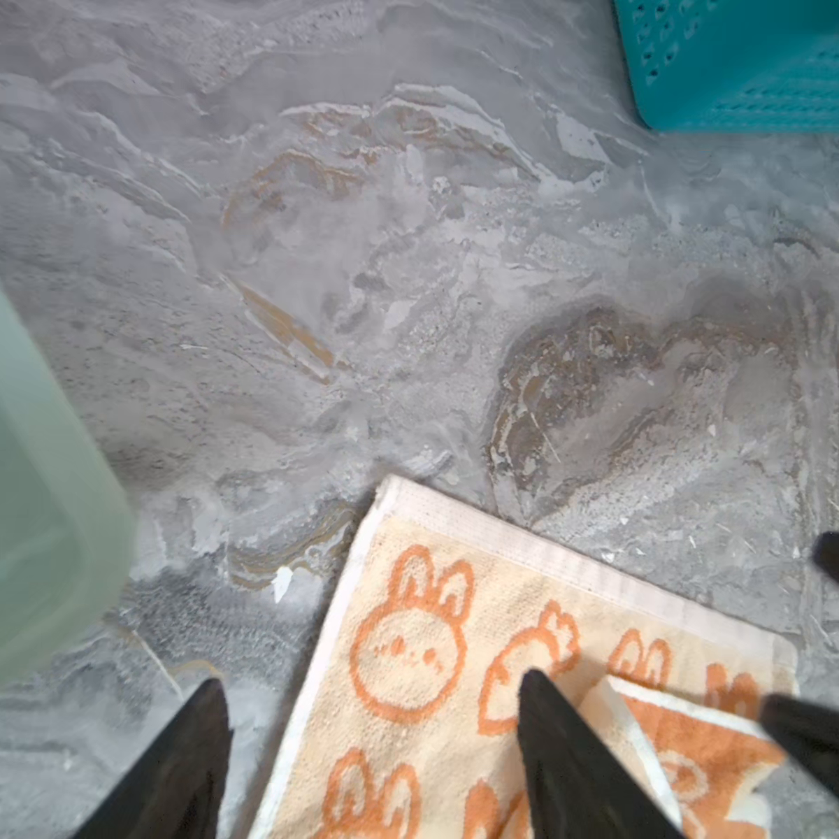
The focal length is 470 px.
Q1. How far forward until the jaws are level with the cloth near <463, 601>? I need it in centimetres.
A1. 9 cm

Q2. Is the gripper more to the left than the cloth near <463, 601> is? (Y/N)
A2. Y

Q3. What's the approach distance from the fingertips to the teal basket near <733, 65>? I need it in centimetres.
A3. 19 cm

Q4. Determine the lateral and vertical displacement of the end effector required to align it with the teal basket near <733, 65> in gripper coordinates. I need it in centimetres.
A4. 16 cm right, 13 cm up

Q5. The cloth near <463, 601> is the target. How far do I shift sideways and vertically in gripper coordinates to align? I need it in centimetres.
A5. 4 cm right, 7 cm down

